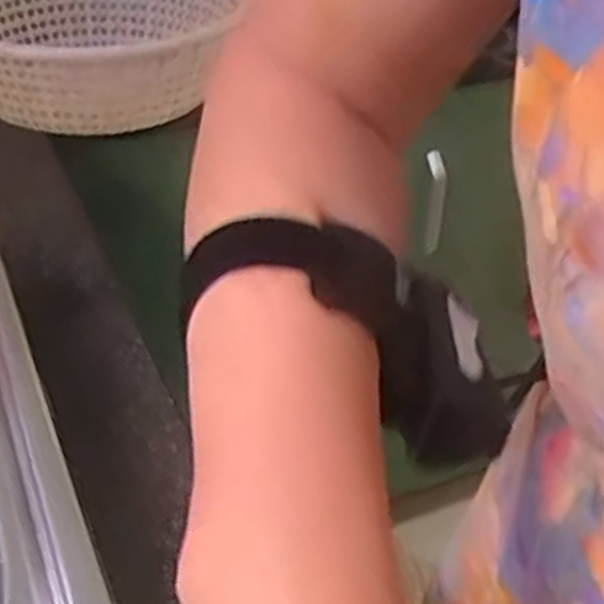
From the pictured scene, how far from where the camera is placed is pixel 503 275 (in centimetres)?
121.3

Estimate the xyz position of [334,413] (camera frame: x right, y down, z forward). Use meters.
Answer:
(0.009, 0.030, 0.252)

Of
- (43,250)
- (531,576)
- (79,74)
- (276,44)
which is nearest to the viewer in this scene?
(276,44)

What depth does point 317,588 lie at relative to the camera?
228 millimetres

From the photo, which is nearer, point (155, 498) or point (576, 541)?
point (576, 541)

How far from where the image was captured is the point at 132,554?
436 mm

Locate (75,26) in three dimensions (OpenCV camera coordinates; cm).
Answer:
(-22.9, -27.9, 90.6)

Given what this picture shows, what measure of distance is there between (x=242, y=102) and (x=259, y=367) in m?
0.105

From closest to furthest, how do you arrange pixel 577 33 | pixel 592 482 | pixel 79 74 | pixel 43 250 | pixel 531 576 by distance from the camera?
pixel 577 33, pixel 592 482, pixel 531 576, pixel 43 250, pixel 79 74

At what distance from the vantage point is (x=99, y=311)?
584 mm

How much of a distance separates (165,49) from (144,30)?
221 mm

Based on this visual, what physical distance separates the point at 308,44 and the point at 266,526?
0.517ft

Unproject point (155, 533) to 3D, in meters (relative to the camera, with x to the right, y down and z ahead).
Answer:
(-0.071, 0.111, 0.447)

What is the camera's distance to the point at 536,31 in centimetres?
22.5

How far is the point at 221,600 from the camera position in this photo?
0.239 meters

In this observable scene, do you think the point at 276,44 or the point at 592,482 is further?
the point at 592,482

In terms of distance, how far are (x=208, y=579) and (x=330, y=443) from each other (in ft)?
0.157

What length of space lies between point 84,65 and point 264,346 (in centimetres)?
49.2

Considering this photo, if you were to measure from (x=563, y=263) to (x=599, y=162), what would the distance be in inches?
1.11

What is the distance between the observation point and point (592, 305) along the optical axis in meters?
0.220

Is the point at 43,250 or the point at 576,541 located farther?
the point at 43,250

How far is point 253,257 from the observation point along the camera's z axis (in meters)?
0.288

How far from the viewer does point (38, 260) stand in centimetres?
62.0
